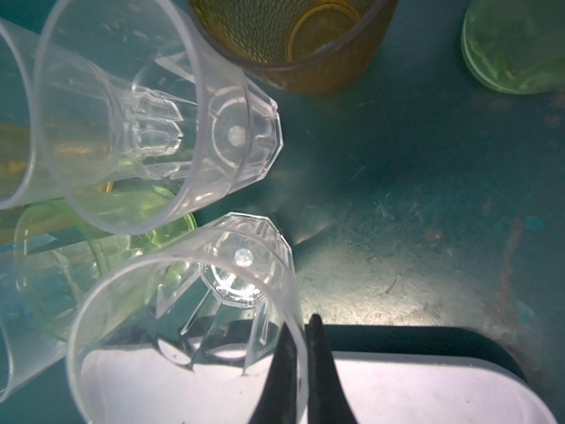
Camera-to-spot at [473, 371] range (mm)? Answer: 127 mm.
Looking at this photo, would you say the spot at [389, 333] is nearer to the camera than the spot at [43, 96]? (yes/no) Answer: No.
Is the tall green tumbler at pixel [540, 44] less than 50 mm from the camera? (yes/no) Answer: No.
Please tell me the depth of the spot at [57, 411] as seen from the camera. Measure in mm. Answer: 320 mm.
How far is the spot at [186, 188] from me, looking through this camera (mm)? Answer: 78 mm.
